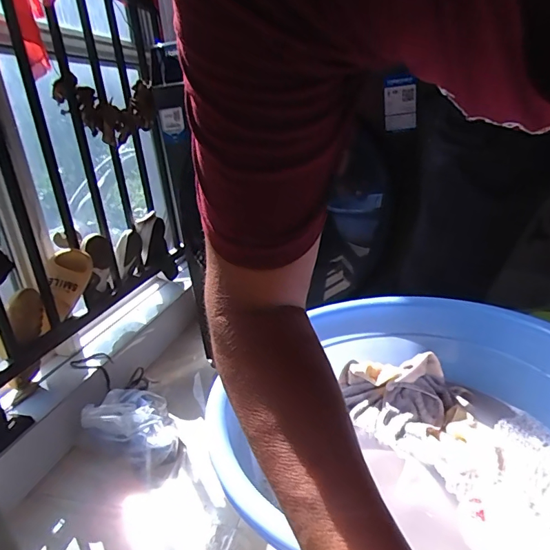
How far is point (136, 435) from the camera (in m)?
0.89
